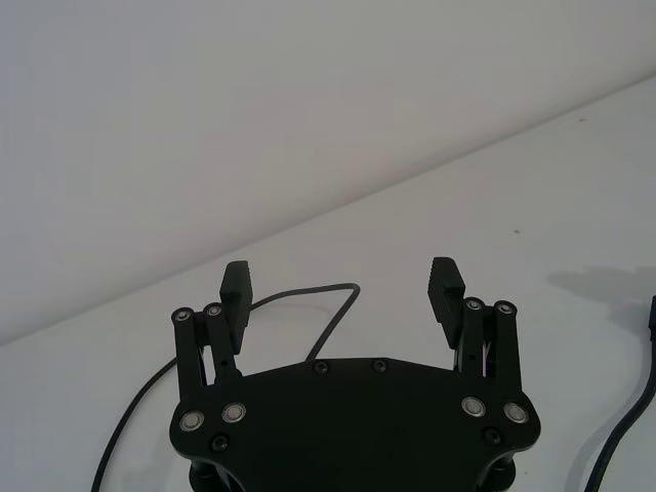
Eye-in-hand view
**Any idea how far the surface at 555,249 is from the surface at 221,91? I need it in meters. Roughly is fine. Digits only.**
0.41

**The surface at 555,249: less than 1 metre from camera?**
yes

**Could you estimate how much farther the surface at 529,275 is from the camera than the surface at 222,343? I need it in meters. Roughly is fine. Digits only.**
0.27

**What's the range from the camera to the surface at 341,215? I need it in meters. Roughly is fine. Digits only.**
0.58

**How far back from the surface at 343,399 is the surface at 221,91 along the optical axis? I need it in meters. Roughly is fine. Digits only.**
0.34

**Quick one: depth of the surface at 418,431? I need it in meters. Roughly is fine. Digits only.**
0.11

